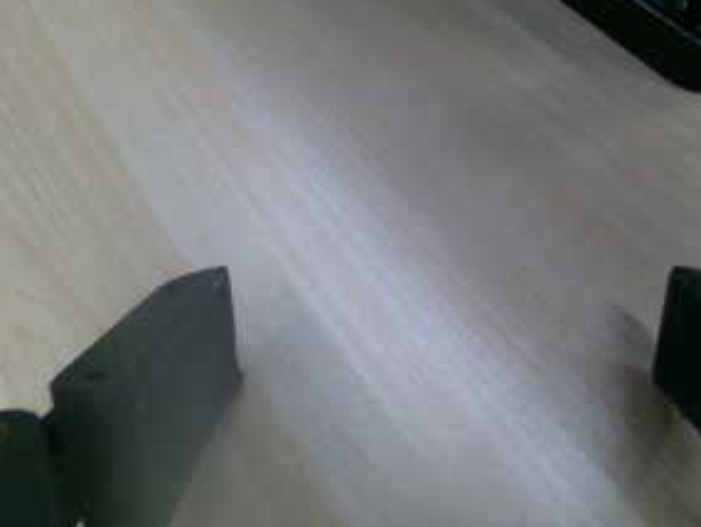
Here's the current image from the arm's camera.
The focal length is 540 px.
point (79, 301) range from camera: 11.5 cm
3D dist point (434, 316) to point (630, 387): 3.9 cm
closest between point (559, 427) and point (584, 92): Point (559, 427)
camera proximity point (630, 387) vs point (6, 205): Point (630, 387)
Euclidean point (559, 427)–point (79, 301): 9.8 cm
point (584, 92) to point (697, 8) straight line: 3.1 cm
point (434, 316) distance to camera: 10.7 cm
